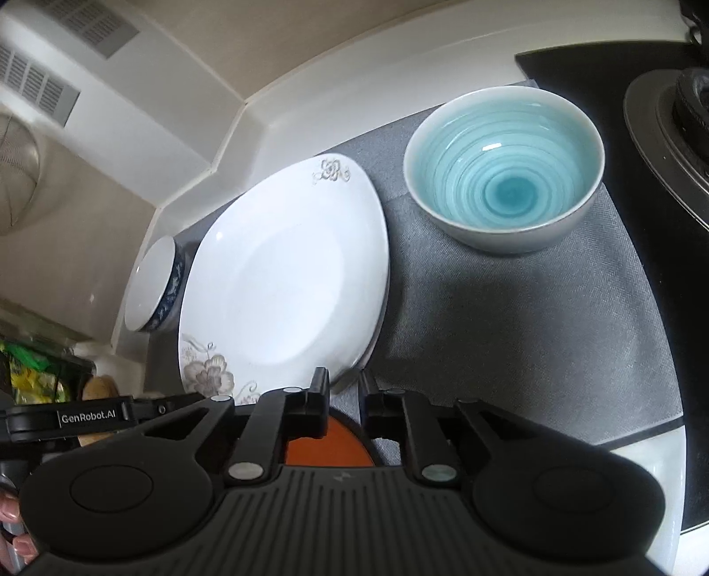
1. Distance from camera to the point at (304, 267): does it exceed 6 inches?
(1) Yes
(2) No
1
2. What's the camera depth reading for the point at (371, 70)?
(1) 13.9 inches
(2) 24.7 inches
1
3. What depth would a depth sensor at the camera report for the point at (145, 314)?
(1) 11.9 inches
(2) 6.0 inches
1
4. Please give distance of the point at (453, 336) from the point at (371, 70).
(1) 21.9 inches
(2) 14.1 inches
2
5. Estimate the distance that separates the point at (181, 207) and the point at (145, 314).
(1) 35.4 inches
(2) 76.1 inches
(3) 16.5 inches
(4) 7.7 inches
4
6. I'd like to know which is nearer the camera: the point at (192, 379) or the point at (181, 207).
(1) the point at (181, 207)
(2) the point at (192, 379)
2
